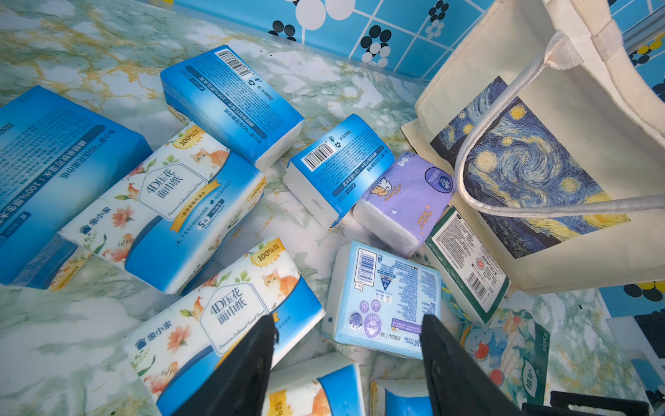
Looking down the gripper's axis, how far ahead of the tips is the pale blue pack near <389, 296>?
about 13.2 cm

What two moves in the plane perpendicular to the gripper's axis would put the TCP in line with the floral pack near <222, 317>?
9.9 cm left, then 8.2 cm down

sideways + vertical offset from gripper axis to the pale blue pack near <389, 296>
5.4 cm right, then 13.4 cm down

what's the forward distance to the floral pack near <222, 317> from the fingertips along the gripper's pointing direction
about 6.6 cm

